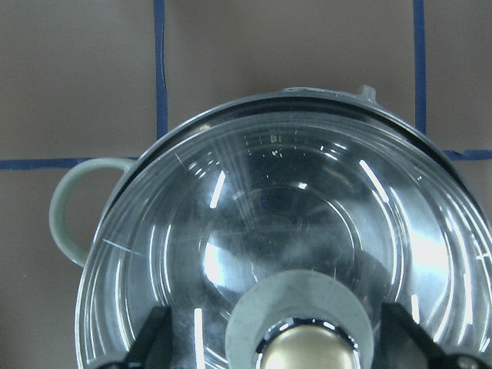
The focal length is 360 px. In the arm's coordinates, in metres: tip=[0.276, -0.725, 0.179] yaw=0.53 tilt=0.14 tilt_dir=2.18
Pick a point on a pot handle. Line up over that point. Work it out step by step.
Pot handle: at (75, 253)
Where the gripper would land: (273, 313)
Error right in the image ≈ -0.116 m
Error up in the image ≈ 0.020 m
Image right, in the arm's axes = (cos(yaw), sin(yaw)) = (cos(0.53), sin(0.53)) = (0.863, 0.506)
Image up, in the arm's axes = (-sin(yaw), cos(yaw)) = (-0.506, 0.863)
Move = error right × image right + error up × image up = -0.116 × (0.863, 0.506) + 0.020 × (-0.506, 0.863) = (-0.110, -0.041) m
New position = tip + move = (0.276, -0.725) + (-0.110, -0.041) = (0.166, -0.766) m
Length of the move = √((-0.110)² + (-0.041)²) = 0.117 m
Lined up to begin with (within 0.02 m)? 0.117 ≥ 0.02, so no
